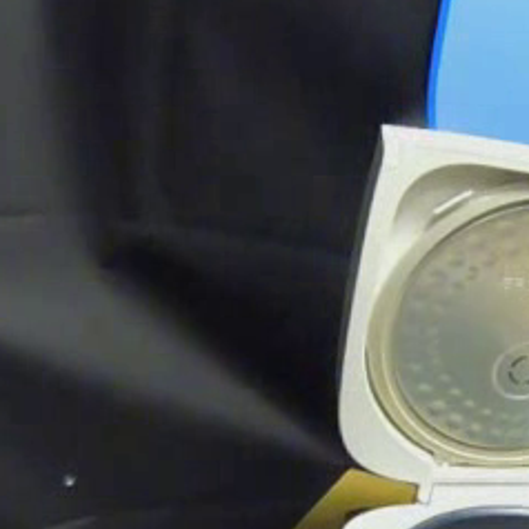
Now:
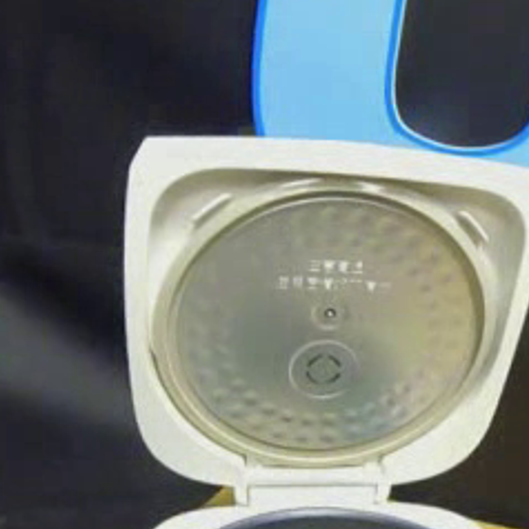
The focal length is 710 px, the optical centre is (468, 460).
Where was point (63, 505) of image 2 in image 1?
[156, 507]
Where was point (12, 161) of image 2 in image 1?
[136, 143]
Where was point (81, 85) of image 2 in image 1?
[226, 71]
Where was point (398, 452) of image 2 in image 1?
out of view
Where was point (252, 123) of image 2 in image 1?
[421, 124]
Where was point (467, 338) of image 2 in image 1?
out of view
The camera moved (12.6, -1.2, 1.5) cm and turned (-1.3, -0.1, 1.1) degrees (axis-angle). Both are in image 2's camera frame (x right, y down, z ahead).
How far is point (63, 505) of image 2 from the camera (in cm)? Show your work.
Match in image 1: (156, 507)
Lens distortion: too large to triangulate
Estimated depth ≈ 73.8 cm
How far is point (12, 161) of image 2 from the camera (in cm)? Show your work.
Match in image 1: (136, 143)
Lens distortion: too large to triangulate
Estimated depth ≈ 52.4 cm
